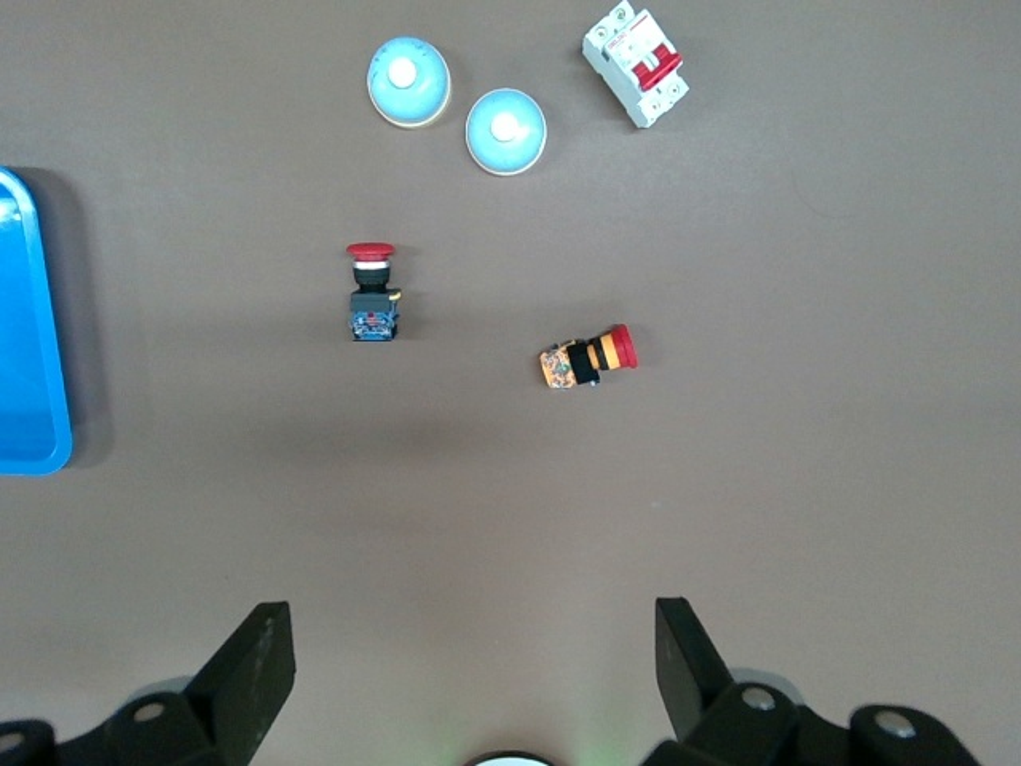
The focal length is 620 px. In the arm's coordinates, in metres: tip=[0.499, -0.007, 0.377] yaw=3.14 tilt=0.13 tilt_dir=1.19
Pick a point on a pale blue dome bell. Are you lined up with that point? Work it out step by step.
Pale blue dome bell: at (409, 75)
Where the gripper would land: (519, 349)
Gap right in the image ≈ -0.074 m
Gap up in the image ≈ 0.209 m
Image right, in the arm's axes = (cos(yaw), sin(yaw)) = (cos(3.14), sin(3.14)) = (-1.000, 0.002)
Image up, in the arm's axes = (-sin(yaw), cos(yaw)) = (-0.002, -1.000)
Move = gap right × image right + gap up × image up = -0.074 × (-1.000, 0.002) + 0.209 × (-0.002, -1.000) = (0.074, -0.209) m
New position = tip + move = (0.499, -0.007) + (0.074, -0.209) = (0.573, -0.216) m
Distance to move = √(0.074² + (-0.209)²) = 0.222 m
Lined up (within 0.02 m)? 0.222 ≥ 0.02, so no
